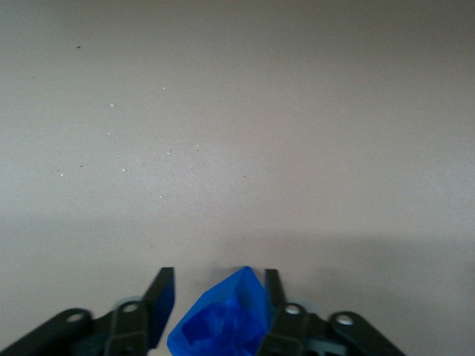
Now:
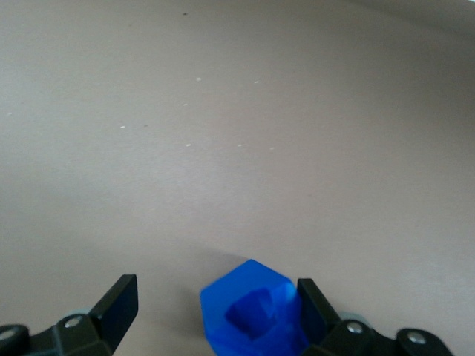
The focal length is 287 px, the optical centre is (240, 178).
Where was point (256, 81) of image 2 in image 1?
[164, 87]
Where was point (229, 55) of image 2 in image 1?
[132, 70]
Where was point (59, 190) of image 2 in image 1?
[29, 250]
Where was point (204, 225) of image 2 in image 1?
[162, 235]
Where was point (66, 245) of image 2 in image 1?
[53, 294]
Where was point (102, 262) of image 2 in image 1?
[88, 298]
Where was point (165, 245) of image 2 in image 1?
[135, 265]
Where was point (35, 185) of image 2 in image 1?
[7, 252]
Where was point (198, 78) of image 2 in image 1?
[112, 104]
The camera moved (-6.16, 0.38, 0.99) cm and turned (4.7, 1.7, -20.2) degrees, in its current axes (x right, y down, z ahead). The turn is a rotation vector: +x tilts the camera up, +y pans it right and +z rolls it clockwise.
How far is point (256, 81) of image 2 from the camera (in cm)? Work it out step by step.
Match in image 1: (164, 87)
Lens distortion: small
Without the rotation = (164, 87) rotated by (-4.7, -1.7, 20.2) degrees = (189, 90)
Shift in x = 189 - 256 = -67 px
Pixels from centre = 189 - 240 = -51 px
Depth = (focal length * move right - pixels from centre * move ahead) / shift = (287 * (-6.16) - (-51) * 0.99) / (-67) = (-1767.92 - (-50.49)) / (-67) = -1717.43 / (-67) = 25.6 cm
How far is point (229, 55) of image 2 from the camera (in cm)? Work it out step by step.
Match in image 1: (132, 70)
Lens distortion: small
Without the rotation = (132, 70) rotated by (-4.7, -1.7, 20.2) degrees = (165, 64)
Shift in x = 165 - 229 = -64 px
Pixels from centre = 165 - 240 = -75 px
Depth = (focal length * move right - pixels from centre * move ahead) / shift = (287 * (-6.16) - (-75) * 0.99) / (-64) = (-1767.92 - (-74.25)) / (-64) = -1693.67 / (-64) = 26.5 cm
